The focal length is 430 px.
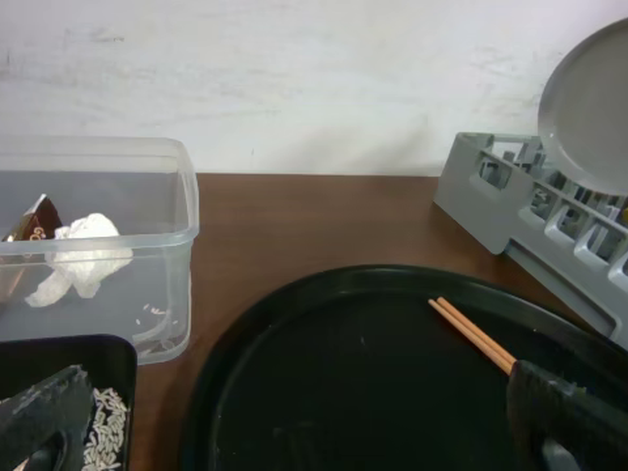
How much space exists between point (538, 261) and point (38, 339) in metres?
0.476

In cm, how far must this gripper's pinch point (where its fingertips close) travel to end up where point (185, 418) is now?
19.3

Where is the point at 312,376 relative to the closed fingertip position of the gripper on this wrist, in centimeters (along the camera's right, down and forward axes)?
(0.2, 7.2, 22.3)

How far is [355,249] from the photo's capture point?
0.496 metres

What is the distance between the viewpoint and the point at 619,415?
0.069m

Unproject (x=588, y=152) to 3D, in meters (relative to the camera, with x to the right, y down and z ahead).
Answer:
(0.271, -0.082, 0.423)

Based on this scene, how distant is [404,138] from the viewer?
2.271ft

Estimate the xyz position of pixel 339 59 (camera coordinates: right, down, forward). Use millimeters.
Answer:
(35, -248, 598)

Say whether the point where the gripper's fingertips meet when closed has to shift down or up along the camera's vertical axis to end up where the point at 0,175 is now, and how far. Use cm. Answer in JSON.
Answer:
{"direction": "up", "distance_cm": 8.8}

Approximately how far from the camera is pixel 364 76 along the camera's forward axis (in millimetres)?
622

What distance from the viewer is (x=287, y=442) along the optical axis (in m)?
0.269

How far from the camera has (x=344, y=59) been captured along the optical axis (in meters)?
0.601

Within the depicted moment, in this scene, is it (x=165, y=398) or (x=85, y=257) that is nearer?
(x=85, y=257)

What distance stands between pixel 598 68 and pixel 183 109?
0.478 metres

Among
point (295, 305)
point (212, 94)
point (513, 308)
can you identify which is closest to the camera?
point (295, 305)

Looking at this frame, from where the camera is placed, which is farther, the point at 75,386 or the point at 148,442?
the point at 148,442

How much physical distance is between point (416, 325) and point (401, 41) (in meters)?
0.425

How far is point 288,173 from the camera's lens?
66.7cm

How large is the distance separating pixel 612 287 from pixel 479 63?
1.367 ft

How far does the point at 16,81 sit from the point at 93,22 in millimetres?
120

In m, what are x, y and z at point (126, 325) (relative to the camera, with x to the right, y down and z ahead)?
(-0.124, 0.059, 0.277)

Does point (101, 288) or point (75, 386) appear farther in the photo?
point (101, 288)

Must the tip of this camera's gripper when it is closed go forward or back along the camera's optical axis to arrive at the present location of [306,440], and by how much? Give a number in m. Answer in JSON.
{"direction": "forward", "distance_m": 0.178}

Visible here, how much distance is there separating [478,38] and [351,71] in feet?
0.670

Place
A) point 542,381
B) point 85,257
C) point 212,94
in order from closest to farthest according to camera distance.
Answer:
point 542,381 < point 85,257 < point 212,94

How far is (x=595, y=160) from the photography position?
418 millimetres

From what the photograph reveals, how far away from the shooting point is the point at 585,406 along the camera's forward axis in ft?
0.236
